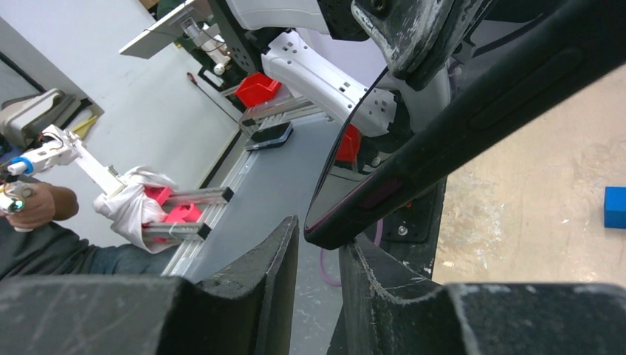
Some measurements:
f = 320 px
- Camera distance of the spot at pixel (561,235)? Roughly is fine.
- 36 centimetres
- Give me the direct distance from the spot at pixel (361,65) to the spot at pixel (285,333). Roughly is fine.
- 69 centimetres
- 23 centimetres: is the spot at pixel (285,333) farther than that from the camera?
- No
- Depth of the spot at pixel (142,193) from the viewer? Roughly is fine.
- 88 centimetres
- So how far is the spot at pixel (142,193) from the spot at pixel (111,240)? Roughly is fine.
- 154 centimetres
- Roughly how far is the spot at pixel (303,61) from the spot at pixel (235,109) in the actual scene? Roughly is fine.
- 285 centimetres
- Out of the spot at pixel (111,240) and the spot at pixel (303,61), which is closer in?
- The spot at pixel (303,61)
